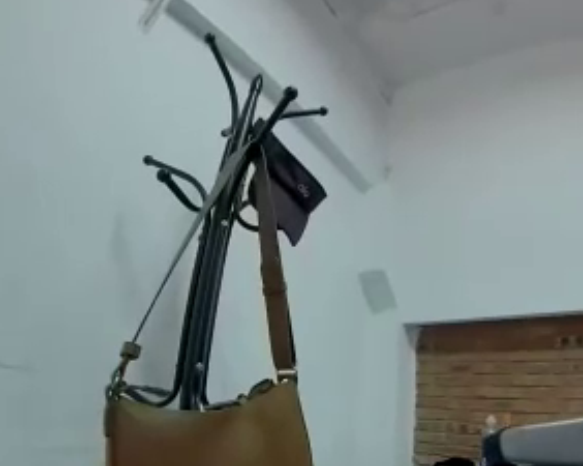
nearer item, the spot at pixel 360,104 vs the spot at pixel 493,249 ... spot at pixel 493,249
farther one between the spot at pixel 366,369 and the spot at pixel 271,322 ... spot at pixel 366,369
the spot at pixel 335,230 camera distance (m) ... 1.40
